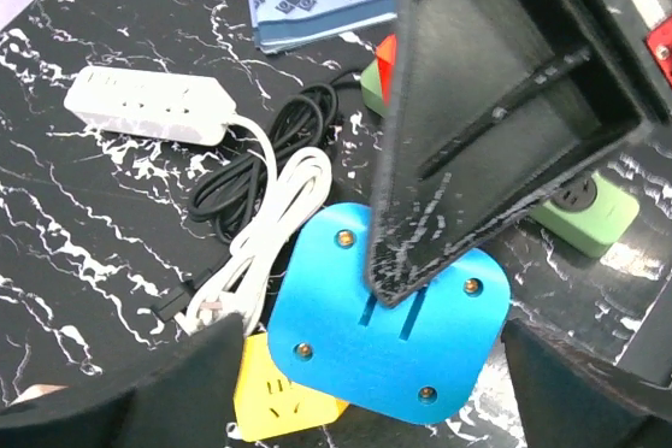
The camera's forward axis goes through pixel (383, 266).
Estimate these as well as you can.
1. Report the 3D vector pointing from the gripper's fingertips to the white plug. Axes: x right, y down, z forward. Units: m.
-0.200, -0.161, 0.260
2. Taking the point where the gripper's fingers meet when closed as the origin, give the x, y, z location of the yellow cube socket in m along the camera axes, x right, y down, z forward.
-0.061, 0.061, 0.120
